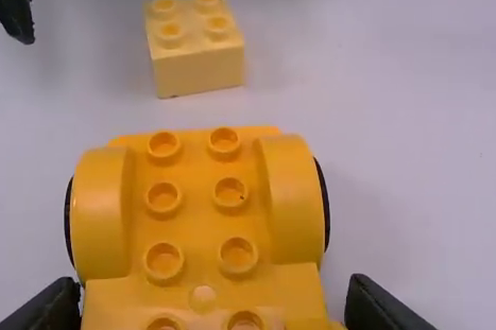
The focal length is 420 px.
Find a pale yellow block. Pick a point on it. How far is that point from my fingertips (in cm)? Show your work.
Where the fingertips would meet: pixel (214, 300), depth ~ 9.5 cm
Pale yellow block: pixel (199, 70), depth ~ 14.7 cm
Ahead = object depth - fingertip depth = 14.7 - 9.5 = 5.2 cm
Right of the fingertips ~ -0.5 cm
Down from the fingertips ~ -6.2 cm
Total distance = sqrt(ahead**2 + right**2 + down**2) = sqrt(5.2**2 + (-0.5)**2 + (-6.2)**2) = 8.1 cm
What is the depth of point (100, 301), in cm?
8.6
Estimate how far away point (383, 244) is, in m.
0.116
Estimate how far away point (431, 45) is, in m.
0.167
